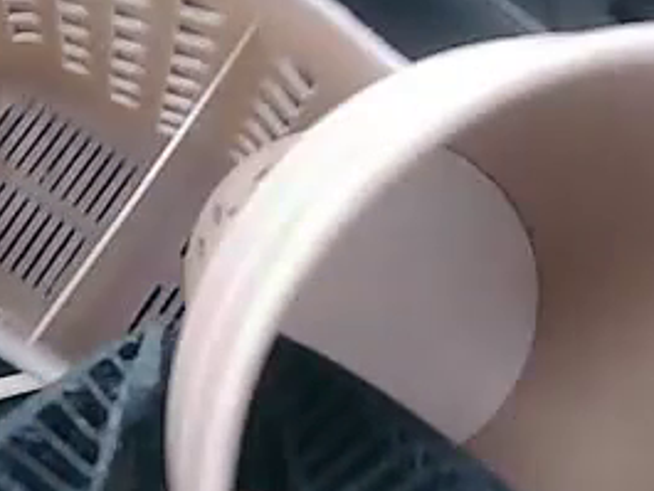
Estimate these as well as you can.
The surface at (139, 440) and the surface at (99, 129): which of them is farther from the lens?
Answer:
Looks like the surface at (99, 129).
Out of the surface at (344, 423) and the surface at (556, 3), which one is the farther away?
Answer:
The surface at (556, 3) is more distant.
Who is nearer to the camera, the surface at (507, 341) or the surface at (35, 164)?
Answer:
Looks like the surface at (507, 341).
